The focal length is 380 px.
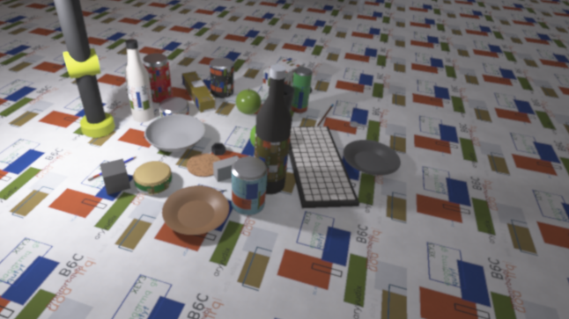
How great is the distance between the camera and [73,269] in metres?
0.686

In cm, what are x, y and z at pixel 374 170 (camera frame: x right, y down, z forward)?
(22.4, 2.7, 97.3)

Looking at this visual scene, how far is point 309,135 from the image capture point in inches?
41.34

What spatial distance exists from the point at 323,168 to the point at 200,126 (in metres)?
0.350

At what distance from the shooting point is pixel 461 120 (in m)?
1.201

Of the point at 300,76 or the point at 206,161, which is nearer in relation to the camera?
the point at 206,161

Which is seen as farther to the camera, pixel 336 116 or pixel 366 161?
pixel 336 116

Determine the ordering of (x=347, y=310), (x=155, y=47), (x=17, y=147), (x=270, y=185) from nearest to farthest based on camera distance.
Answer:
(x=347, y=310) → (x=270, y=185) → (x=17, y=147) → (x=155, y=47)

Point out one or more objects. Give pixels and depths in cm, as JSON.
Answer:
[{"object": "block", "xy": [224, 169], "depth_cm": 88.2}, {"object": "bottle", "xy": [274, 132], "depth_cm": 76.9}, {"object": "box", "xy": [198, 91], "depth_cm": 114.0}]

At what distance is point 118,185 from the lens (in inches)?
32.79

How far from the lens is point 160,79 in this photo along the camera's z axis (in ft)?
3.573

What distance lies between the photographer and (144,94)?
1.009m

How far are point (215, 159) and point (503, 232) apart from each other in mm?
665

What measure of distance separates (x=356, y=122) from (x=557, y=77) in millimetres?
916

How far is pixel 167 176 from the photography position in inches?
33.41

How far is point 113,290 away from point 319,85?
2.983 ft

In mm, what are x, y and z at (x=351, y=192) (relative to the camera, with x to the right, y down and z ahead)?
(150, 75, 885)

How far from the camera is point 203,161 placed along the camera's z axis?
94.5cm
